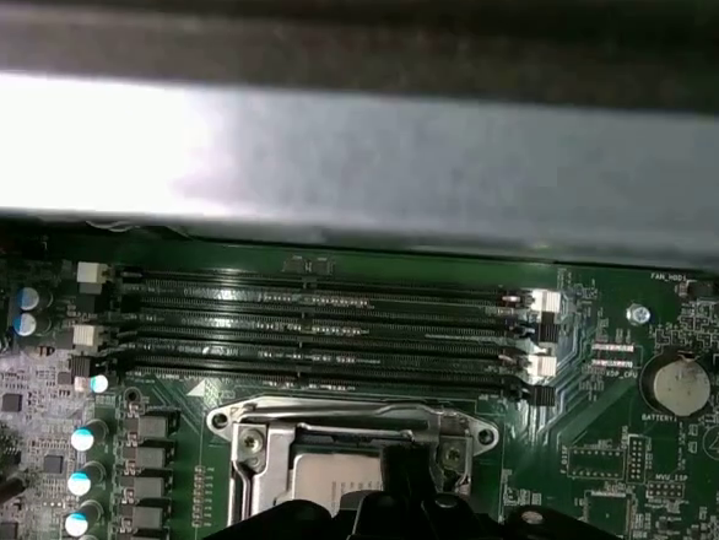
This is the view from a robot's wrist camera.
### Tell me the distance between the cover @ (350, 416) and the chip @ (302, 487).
1.1 inches.

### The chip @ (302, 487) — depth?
6.4 inches.

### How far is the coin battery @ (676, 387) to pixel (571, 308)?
1.7 inches.

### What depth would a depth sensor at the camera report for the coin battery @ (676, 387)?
6.5 inches.

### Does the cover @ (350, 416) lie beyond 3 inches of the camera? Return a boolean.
True

